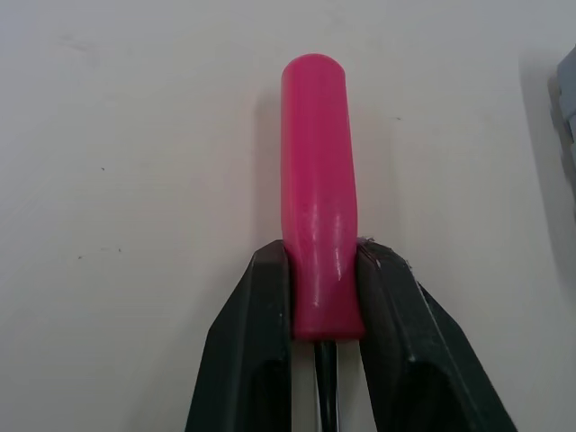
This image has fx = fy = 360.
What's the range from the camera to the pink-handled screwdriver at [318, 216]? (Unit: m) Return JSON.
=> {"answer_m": 0.088}
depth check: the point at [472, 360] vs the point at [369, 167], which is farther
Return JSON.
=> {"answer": "point at [369, 167]"}
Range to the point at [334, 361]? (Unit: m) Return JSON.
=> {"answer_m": 0.081}
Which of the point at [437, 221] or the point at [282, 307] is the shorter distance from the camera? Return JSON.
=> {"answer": "point at [282, 307]"}
